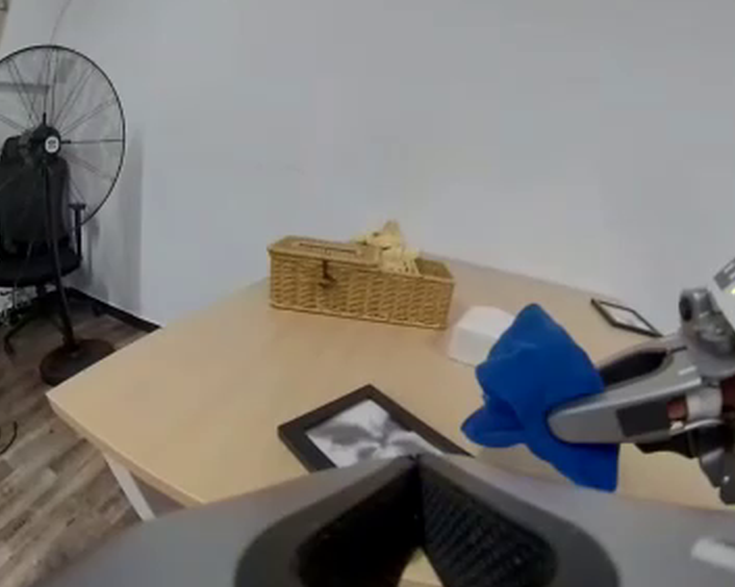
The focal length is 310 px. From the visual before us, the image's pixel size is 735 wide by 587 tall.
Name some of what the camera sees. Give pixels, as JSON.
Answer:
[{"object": "standing fan", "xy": [40, 142]}]

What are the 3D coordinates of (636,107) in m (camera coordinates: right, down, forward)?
(0.842, -0.622, 0.714)

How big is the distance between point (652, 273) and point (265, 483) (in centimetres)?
124.9

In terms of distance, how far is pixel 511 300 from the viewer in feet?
2.348

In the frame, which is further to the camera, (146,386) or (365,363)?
(365,363)

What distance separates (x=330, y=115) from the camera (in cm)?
106.4

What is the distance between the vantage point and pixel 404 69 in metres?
0.935

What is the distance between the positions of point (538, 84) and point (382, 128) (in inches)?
21.17

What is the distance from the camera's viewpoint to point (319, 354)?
403mm

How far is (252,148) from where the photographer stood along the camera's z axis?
1.197m

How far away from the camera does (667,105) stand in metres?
0.668

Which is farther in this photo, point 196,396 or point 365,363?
point 365,363

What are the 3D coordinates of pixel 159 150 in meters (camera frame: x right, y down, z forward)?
(-1.029, -0.700, 1.349)

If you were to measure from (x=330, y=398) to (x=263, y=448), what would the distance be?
0.093 meters

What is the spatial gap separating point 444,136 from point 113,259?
196.7cm

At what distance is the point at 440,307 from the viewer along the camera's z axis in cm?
50.3

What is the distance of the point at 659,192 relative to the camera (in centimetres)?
75.8

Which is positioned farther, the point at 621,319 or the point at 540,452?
the point at 621,319
